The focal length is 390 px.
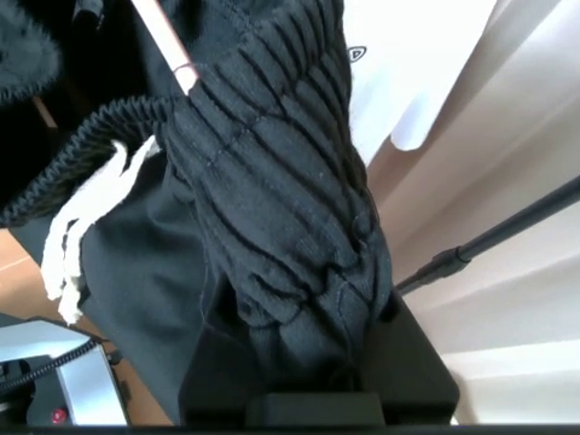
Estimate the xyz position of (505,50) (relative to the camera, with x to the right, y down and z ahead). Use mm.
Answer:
(309, -241, 577)

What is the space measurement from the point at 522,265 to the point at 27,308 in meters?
1.295

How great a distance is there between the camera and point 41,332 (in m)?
0.841

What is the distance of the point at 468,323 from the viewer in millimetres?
1004

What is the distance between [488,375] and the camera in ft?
3.463

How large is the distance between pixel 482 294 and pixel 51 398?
3.332ft

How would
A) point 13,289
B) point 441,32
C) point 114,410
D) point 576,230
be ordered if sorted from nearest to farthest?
point 441,32, point 576,230, point 114,410, point 13,289

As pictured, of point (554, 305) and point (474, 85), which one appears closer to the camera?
point (474, 85)

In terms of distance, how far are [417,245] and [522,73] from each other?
534 mm

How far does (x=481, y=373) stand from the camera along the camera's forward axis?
1.070 m

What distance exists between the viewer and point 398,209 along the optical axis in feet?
3.216

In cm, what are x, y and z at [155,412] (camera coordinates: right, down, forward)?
(-37.2, 53.9, 104.1)

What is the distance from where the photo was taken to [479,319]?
0.968 m

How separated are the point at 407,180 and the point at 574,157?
1.043ft

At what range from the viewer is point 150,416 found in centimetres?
103.8

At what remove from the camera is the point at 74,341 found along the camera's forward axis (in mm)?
851

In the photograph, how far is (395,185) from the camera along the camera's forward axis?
2.948ft

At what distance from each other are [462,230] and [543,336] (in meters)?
0.253

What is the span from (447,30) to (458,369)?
0.896 metres

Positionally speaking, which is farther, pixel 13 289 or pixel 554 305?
pixel 13 289

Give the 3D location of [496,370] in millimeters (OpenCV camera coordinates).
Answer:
(517, 385, 1007)

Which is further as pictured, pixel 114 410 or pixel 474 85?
pixel 114 410

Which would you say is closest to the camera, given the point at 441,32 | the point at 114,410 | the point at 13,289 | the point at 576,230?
the point at 441,32
